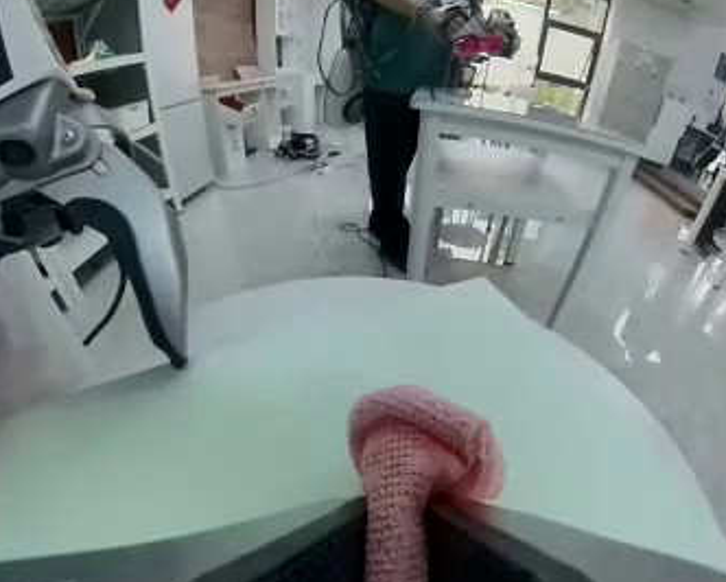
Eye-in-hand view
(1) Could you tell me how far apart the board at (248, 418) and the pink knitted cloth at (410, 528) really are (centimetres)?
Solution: 8.6
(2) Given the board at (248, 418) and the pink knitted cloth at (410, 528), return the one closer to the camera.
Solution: pink knitted cloth
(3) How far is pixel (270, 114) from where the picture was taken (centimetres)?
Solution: 326.2
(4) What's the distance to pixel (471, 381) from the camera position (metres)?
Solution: 0.153
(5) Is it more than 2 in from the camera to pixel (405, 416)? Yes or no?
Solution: Yes
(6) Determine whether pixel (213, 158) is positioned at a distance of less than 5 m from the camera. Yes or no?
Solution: Yes
